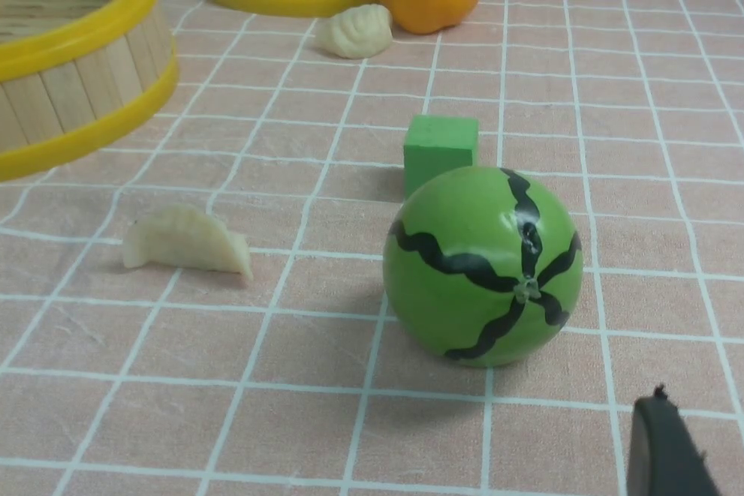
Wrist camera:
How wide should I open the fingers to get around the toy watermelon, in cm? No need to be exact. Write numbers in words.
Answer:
Seven centimetres.
